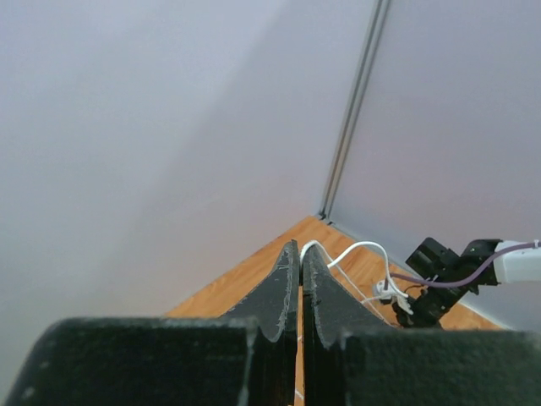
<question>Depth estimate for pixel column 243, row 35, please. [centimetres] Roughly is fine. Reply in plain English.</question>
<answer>In camera coordinates, pixel column 243, row 35 has a depth of 59 cm.</answer>
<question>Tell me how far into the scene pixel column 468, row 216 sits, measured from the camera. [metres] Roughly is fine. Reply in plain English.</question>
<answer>The distance between the lens and pixel column 468, row 216 is 0.89 m.</answer>
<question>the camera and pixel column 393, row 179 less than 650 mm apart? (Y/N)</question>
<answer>N</answer>
